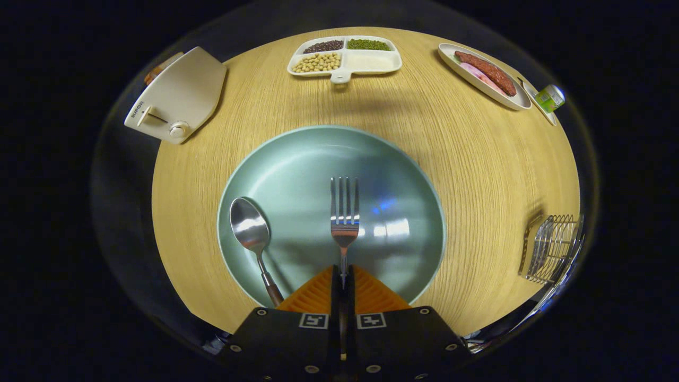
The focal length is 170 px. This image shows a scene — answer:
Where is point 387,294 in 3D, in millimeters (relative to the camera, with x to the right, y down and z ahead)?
(27, 70, 91)

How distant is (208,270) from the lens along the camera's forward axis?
17.5 centimetres

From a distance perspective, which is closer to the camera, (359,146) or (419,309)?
(419,309)

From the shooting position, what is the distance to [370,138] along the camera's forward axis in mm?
129

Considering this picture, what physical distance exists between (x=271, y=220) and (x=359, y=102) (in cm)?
17.2

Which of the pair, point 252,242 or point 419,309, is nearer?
point 419,309

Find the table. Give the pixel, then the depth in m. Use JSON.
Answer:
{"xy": [477, 175], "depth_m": 0.147}

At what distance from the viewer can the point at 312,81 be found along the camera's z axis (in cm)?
17.7

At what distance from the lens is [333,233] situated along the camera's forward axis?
14.2 centimetres

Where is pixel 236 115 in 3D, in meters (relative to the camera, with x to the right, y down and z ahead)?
(-0.156, -0.136, 0.187)

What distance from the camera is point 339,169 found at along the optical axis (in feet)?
0.50

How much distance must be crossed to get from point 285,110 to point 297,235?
0.546 feet

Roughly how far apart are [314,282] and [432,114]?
0.717 feet

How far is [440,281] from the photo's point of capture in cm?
14.6

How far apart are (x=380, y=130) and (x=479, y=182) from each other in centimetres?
12.6

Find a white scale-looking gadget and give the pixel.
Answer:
(178, 95)

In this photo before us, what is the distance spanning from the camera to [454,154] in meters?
0.15

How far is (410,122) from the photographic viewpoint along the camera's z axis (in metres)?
0.16

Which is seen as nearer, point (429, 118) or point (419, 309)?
point (419, 309)

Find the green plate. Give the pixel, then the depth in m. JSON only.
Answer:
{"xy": [297, 159], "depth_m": 0.154}
